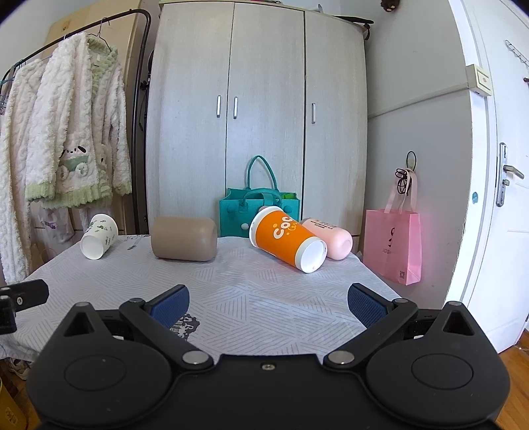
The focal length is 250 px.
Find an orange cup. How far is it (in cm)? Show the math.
Location: (274, 232)
Endpoints: (279, 258), (297, 222)
Size in pixels = √((297 − 279)² + (258 − 222)²) = 40 px
Real size ≈ 6.9 cm
Distance from the camera = focal length × real size ÷ size in pixels = 250 × 6.9 ÷ 40 = 43.1 cm
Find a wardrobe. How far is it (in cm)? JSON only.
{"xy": [247, 79], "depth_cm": 93.8}
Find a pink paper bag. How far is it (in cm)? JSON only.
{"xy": [392, 236], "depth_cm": 88.8}
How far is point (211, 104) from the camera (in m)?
0.937
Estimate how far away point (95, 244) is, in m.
0.373
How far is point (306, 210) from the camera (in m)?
1.160
